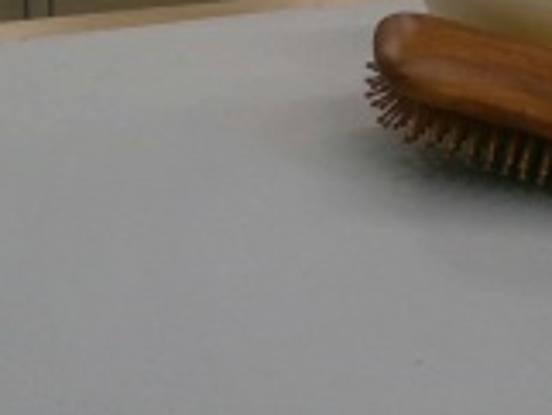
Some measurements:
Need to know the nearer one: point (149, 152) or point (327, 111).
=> Point (149, 152)
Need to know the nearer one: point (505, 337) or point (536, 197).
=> Point (505, 337)
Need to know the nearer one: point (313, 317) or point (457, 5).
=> Point (313, 317)
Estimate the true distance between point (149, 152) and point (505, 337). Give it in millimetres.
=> About 164 mm
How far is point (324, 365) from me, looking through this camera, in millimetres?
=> About 206 mm
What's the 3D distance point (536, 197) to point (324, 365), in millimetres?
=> About 141 mm
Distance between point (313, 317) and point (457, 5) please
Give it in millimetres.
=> About 198 mm
